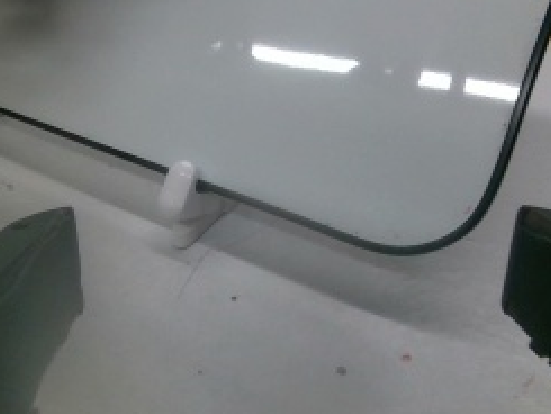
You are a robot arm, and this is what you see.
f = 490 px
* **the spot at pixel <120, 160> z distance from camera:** 0.245 m.
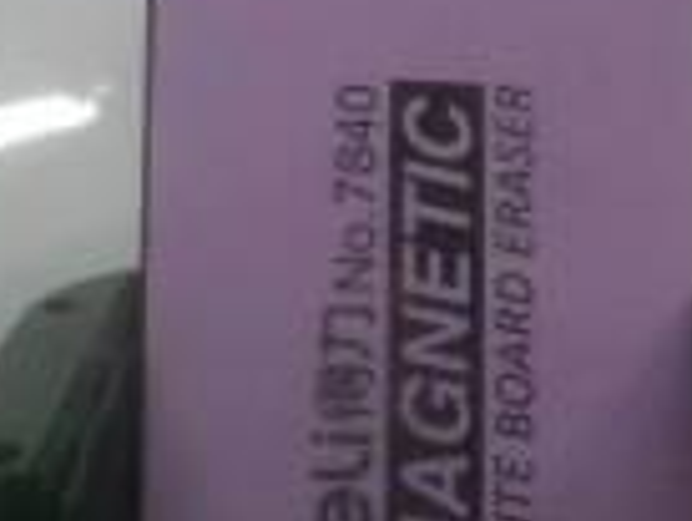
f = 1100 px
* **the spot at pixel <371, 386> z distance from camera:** 0.085 m.
